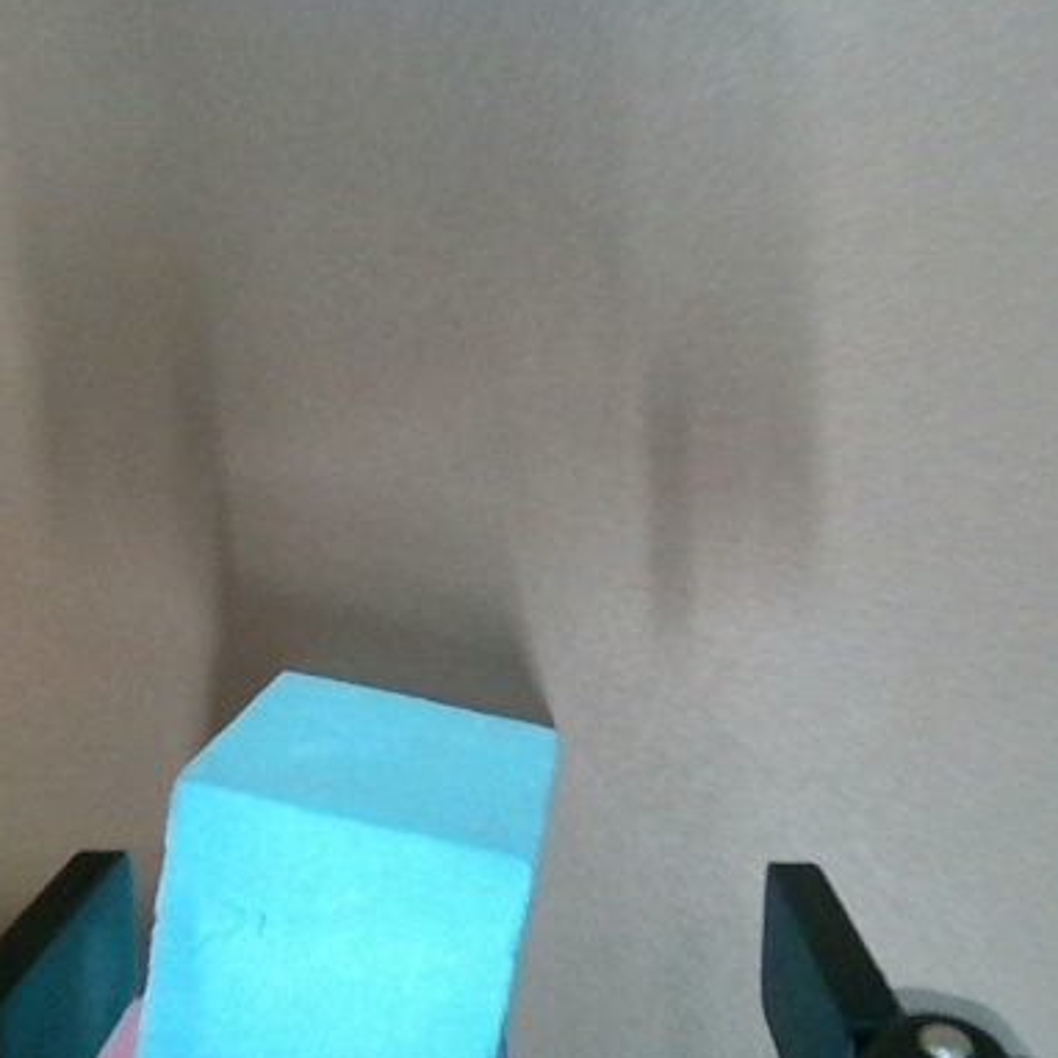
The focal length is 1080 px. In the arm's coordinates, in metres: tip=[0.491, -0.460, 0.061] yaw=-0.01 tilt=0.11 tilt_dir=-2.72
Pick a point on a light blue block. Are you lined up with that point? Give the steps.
Light blue block: at (353, 832)
Going straight down, the gripper lands at: (450, 916)
Gap right in the image ≈ -0.012 m
Gap up in the image ≈ 0.018 m
Image right, in the arm's axes = (cos(yaw), sin(yaw)) = (cos(-0.01), sin(-0.01)) = (1.000, -0.010)
Image up, in the arm's axes = (-sin(yaw), cos(yaw)) = (0.010, 1.000)
Move = gap right × image right + gap up × image up = -0.012 × (1.000, -0.010) + 0.018 × (0.010, 1.000) = (-0.012, 0.018) m
Target = tip + move = (0.491, -0.460) + (-0.012, 0.018) = (0.479, -0.442) m
Length of the move = √((-0.012)² + 0.018²) = 0.022 m
Lined up (within 0.02 m)? 0.022 ≥ 0.02, so no
